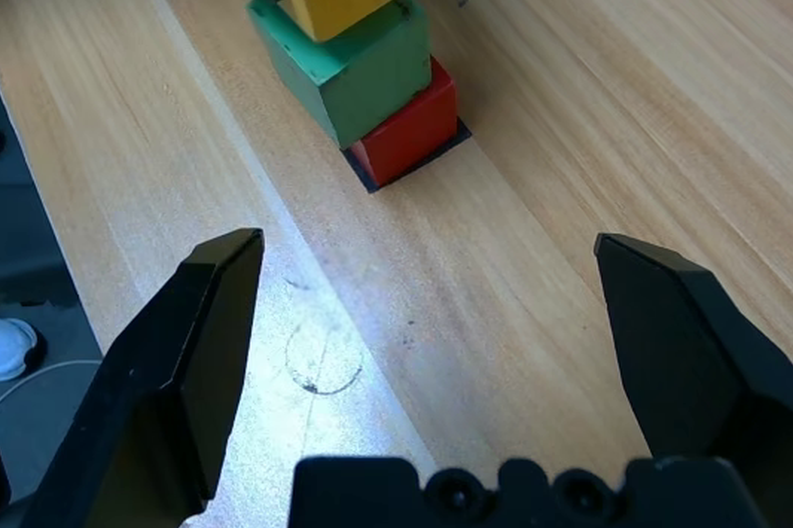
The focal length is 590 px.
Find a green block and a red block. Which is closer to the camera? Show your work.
Green block: pixel (353, 78), depth ≈ 17.9 cm
Red block: pixel (415, 130), depth ≈ 22.0 cm
Compare the depths: 17.9 < 22.0
Closer to the camera: green block
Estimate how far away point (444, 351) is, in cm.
21.2
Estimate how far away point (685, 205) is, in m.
0.218
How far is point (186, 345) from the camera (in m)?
0.087
